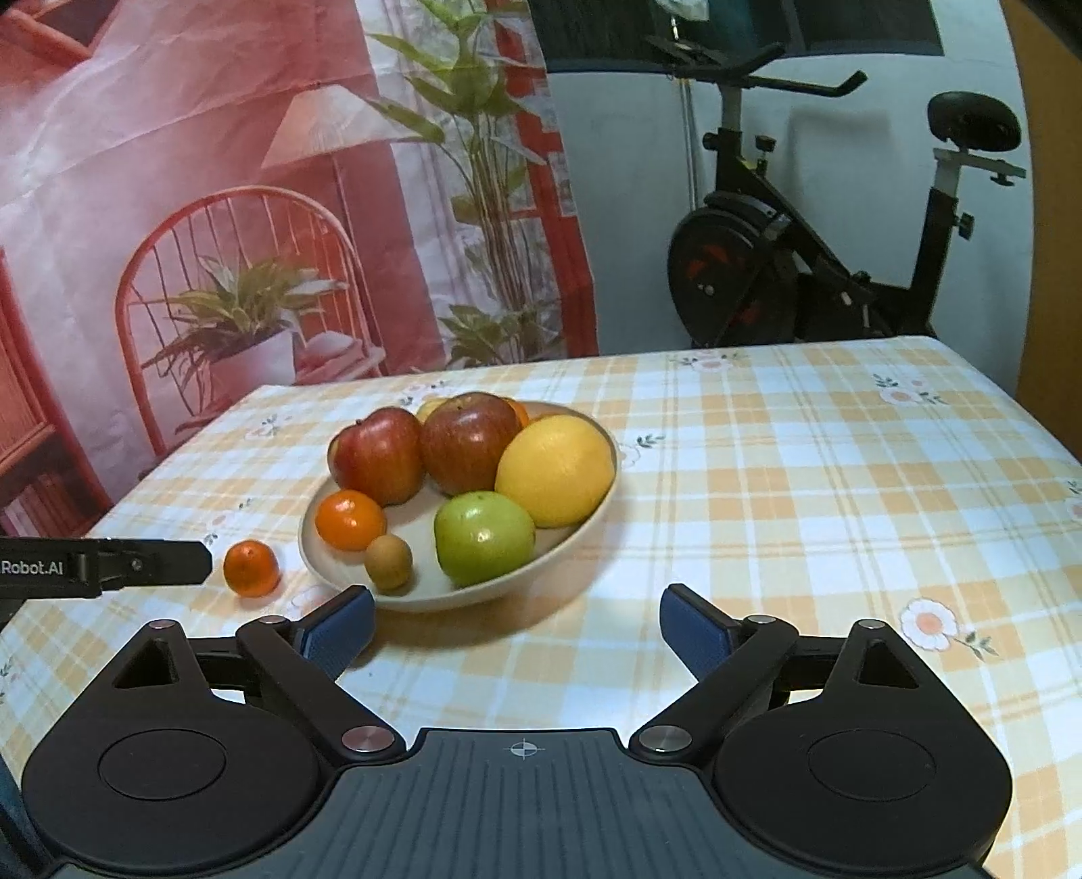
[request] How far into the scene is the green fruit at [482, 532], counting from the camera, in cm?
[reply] Roughly 22.6 centimeters from the viewpoint.
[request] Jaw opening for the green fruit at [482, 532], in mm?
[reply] Probably around 46 millimeters.
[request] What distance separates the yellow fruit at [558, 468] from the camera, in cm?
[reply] About 24.5 centimeters.
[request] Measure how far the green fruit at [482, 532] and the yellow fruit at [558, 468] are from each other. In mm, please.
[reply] Somewhere around 49 millimeters.
